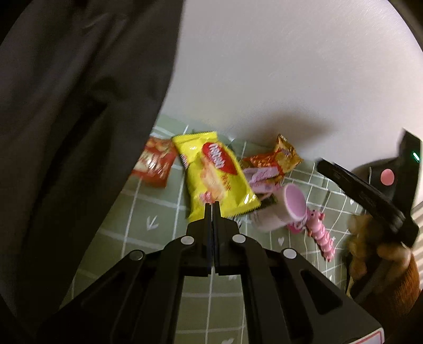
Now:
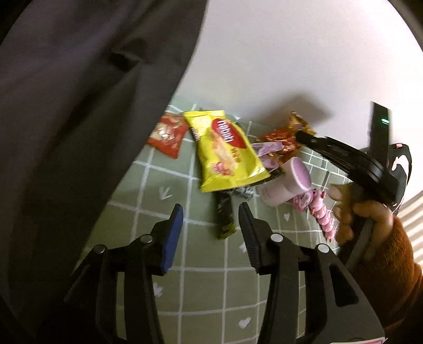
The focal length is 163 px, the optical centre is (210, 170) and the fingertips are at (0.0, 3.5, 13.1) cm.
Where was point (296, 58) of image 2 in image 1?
[291, 71]
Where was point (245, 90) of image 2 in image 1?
[236, 110]
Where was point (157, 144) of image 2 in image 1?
[144, 175]
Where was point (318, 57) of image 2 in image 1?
[316, 69]
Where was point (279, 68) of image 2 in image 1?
[271, 83]
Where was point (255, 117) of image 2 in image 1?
[250, 136]
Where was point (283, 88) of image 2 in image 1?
[278, 106]
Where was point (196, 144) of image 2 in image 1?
[185, 172]
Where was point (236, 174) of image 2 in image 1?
[225, 203]
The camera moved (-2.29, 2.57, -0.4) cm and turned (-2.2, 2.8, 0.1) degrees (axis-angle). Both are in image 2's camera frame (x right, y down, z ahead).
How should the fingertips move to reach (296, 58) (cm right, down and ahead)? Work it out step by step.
Match in image 1: (291, 71)
Lens distortion: too large to triangulate
Estimated depth ~ 14.6 cm
Right of the camera ~ 10.8 cm
Down from the camera ~ -14.0 cm
From the fingertips = (right, down, depth) - fingertips = (10.8, -14.0, 14.6) - (0.0, 3.5, 13.1) = (10.8, -17.5, 1.5) cm
Would the fingertips close on that exact spot? no
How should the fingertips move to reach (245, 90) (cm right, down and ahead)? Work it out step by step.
Match in image 1: (236, 110)
Lens distortion: too large to triangulate
Estimated depth ~ 20.4 cm
Right of the camera ~ 4.9 cm
Down from the camera ~ -11.1 cm
From the fingertips = (right, down, depth) - fingertips = (4.9, -11.1, 20.4) - (0.0, 3.5, 13.1) = (4.9, -14.6, 7.3) cm
Would the fingertips close on that exact spot? no
